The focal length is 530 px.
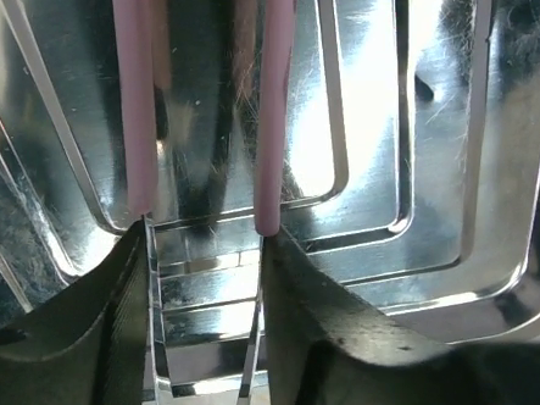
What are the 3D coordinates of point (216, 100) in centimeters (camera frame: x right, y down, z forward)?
(-1.7, -3.1, 16.1)

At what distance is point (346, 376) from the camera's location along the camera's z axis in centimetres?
5.7

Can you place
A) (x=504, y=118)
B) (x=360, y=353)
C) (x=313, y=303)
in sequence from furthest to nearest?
1. (x=504, y=118)
2. (x=313, y=303)
3. (x=360, y=353)

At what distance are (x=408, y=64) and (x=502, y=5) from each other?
1.15 inches

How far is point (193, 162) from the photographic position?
0.569 ft

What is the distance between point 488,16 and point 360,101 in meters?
0.04

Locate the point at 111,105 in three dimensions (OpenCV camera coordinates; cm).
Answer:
(-4.9, -3.0, 15.7)

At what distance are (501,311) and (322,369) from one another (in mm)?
183

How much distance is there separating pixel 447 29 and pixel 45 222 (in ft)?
0.48

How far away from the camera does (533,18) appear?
157mm

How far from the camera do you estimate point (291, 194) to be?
0.19 m

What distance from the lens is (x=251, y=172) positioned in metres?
0.18

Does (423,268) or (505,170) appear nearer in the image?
(505,170)

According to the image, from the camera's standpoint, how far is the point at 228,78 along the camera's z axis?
157 millimetres

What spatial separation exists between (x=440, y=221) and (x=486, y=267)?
0.03m

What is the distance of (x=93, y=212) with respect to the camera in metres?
0.18

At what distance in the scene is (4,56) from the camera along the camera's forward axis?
0.471 feet

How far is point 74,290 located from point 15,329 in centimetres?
1.9

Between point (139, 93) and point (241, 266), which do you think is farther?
point (241, 266)

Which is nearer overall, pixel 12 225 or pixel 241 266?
pixel 12 225

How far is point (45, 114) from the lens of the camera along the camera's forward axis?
15.6 cm

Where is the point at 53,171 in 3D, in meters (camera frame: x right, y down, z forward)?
(-0.073, -0.010, 0.169)

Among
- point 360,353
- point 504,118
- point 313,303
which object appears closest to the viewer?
point 360,353
